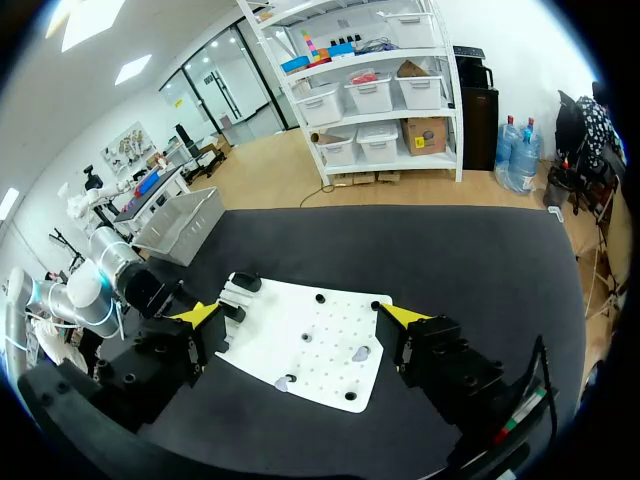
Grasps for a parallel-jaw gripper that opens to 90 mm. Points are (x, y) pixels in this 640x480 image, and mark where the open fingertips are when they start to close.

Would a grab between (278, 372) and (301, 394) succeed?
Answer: Yes

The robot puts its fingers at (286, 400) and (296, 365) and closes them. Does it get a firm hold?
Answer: Yes

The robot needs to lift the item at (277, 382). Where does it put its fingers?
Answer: [[271, 378], [307, 387]]

